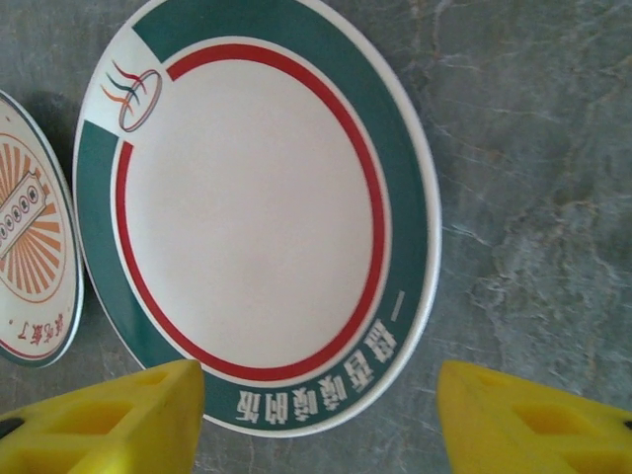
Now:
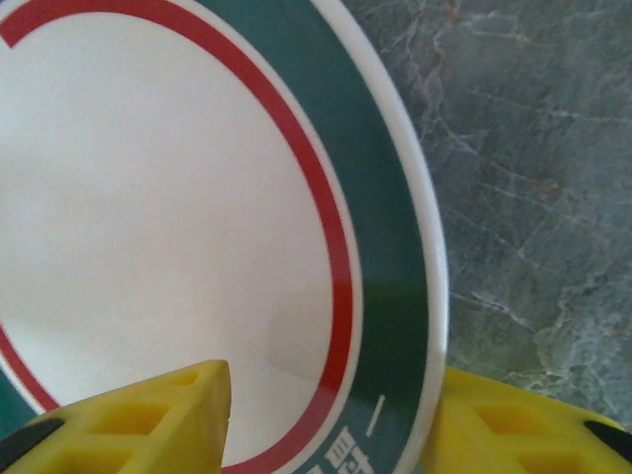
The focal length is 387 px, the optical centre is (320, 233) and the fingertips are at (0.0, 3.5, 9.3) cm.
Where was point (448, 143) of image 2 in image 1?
[435, 131]
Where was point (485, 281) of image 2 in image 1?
[460, 217]
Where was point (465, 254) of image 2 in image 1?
[447, 200]
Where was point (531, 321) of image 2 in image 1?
[489, 241]
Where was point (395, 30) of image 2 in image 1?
[402, 65]
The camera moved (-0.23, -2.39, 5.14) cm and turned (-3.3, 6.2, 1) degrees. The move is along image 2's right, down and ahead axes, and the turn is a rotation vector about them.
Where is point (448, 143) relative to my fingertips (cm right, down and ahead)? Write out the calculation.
Match in image 1: (435, 131)
Lens distortion: small
Without the rotation = (435, 131) rotated by (3.3, -6.2, -1) degrees = (390, 108)
Disparity in x = 390 − 448 = -58 px
Pixels from centre = 390 − 320 = 70 px
Depth = (focal length × move right − pixels from centre × move ahead) ÷ disparity = (387 × (-0.23) − 70 × 5.14) ÷ (-58) = (-89.01 − 359.8) ÷ (-58) = -448.81 ÷ (-58) = 7.7 cm
Right of the camera = (x − centre x) × depth ÷ focal length = (448 − 320) × 7.7 ÷ 387 = 2.5 cm
Down from the camera = (y − centre y) × depth ÷ focal length = (143 − 233) × 7.7 ÷ 387 = -1.8 cm
Offset = (right, down, depth) − fingertips = (2.5, -1.8, 7.7) − (0.0, 3.5, 9.3) = (2.5, -5.3, -1.6) cm
Between the fingers? no
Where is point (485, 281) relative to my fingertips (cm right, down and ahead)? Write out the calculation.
Match in image 1: (460, 217)
Lens distortion: small
Without the rotation = (460, 217) rotated by (3.3, -6.2, -1) degrees = (414, 193)
Disparity in y = 193 − 281 = -88 px
Pixels from centre = 193 − 233 = -40 px
Depth = (focal length × move down − pixels from centre × move ahead) ÷ disparity = (387 × (-2.39) − (-40) × 5.14) ÷ (-88) = (-924.93 − (-205.6)) ÷ (-88) = -719.33 ÷ (-88) = 8.2 cm
Right of the camera = (x − centre x) × depth ÷ focal length = (485 − 320) × 8.2 ÷ 387 = 3.5 cm
Down from the camera = (y − centre y) × depth ÷ focal length = (281 − 233) × 8.2 ÷ 387 = 1.0 cm
Offset = (right, down, depth) − fingertips = (3.5, 1.0, 8.2) − (0.0, 3.5, 9.3) = (3.5, -2.5, -1.1) cm
Between the fingers? no
